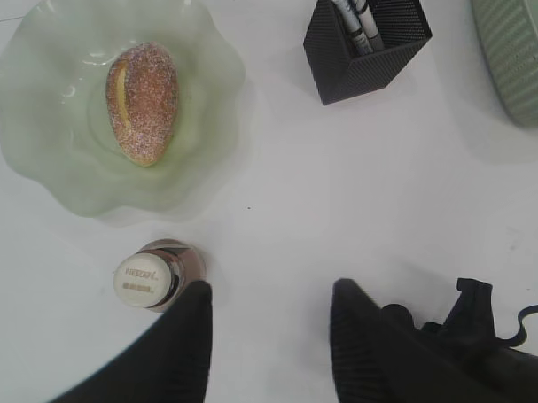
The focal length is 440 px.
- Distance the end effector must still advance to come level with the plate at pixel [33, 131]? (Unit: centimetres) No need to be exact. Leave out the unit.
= 29
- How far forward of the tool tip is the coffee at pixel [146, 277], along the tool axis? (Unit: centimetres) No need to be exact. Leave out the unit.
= 12
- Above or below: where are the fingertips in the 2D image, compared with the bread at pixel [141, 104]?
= below
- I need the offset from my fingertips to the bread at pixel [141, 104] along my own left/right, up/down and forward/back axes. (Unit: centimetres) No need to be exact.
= left by 11 / up by 1 / forward by 28
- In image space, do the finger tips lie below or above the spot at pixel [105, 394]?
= above
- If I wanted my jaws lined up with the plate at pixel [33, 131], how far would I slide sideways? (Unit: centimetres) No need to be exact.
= left by 21
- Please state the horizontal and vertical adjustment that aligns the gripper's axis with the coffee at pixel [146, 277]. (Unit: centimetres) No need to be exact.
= left by 7 / down by 6
